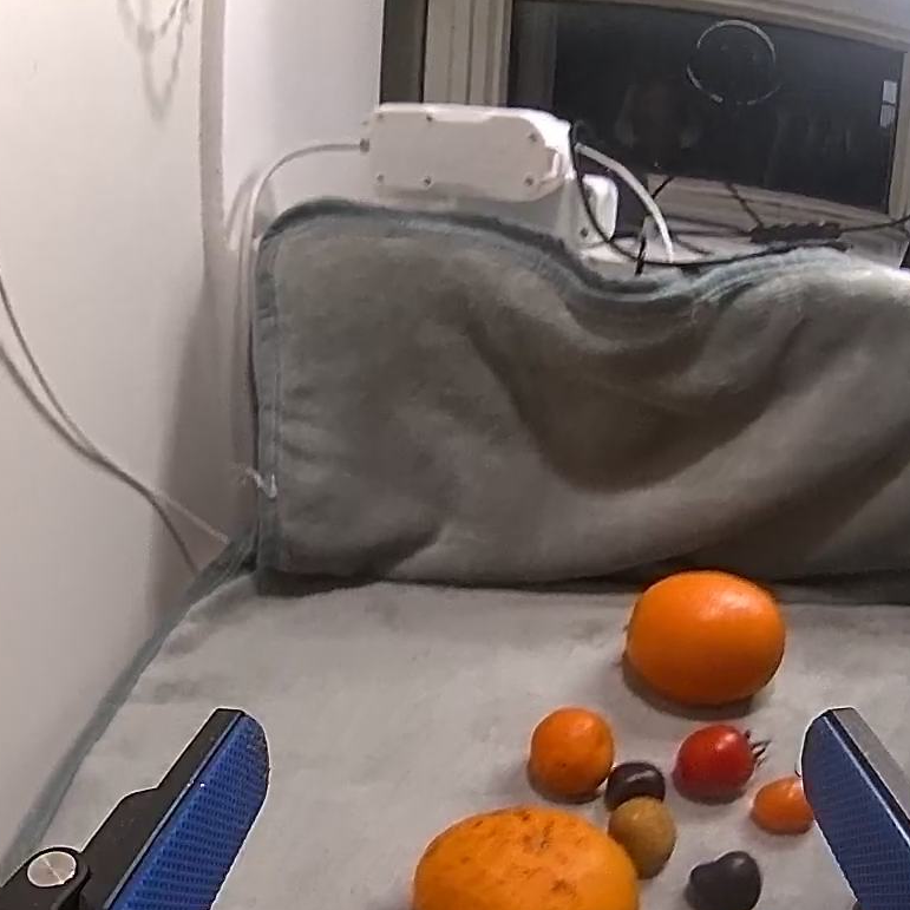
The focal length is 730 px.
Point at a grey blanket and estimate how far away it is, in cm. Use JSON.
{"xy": [473, 411], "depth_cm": 39.9}
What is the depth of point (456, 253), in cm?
36.9
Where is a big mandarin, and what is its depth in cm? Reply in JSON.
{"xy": [525, 901], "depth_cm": 19.6}
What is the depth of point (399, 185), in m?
0.403
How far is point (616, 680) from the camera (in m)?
0.357
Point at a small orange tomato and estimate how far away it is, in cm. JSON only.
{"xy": [781, 811], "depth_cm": 27.1}
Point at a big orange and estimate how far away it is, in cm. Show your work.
Pixel: (702, 635)
Opposite edges: (626, 639), (785, 639)
Size in the image = 785 - 626 = 159 px
Real size ≈ 7.6 cm
Distance from the camera = focal length × real size / size in the image = 730 × 7.6 / 159 = 34.9 cm
